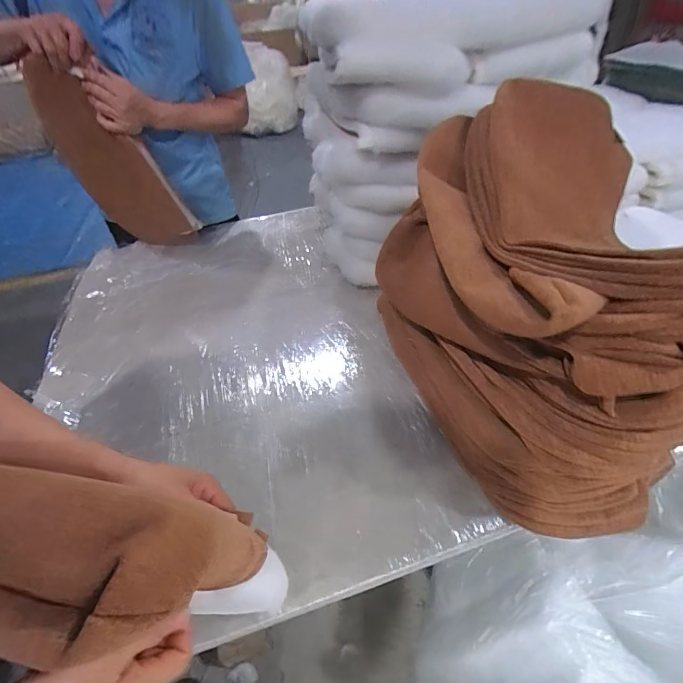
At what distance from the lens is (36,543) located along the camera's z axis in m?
0.261

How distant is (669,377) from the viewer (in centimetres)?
31.1

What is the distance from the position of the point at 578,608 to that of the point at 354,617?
0.609m

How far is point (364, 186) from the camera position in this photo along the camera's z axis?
2.334ft

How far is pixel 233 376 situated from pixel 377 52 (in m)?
0.623

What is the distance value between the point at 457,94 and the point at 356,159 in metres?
0.191

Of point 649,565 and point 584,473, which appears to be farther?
point 649,565

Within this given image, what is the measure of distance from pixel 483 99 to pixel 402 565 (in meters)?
0.711

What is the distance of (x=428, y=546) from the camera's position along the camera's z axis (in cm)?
45.6

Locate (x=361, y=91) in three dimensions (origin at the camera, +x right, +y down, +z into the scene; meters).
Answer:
(0.031, -0.402, 0.612)

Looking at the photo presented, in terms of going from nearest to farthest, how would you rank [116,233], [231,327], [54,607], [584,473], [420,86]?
[54,607]
[584,473]
[420,86]
[231,327]
[116,233]

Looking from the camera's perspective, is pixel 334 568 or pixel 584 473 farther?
pixel 334 568

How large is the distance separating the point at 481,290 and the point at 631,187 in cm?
73.4

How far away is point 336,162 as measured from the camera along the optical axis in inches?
29.14

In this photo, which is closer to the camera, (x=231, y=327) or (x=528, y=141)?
(x=528, y=141)

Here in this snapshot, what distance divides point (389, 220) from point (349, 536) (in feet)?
1.784

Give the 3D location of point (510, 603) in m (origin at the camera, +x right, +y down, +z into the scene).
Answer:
(0.291, 0.450, 0.653)

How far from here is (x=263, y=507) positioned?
0.485 metres

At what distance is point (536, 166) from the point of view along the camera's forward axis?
0.512 m

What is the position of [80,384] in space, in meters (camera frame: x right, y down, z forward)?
(-0.453, 0.075, 0.660)

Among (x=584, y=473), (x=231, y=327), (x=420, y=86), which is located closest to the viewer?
(x=584, y=473)

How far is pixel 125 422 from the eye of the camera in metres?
0.612

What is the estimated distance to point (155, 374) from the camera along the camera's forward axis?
664 mm
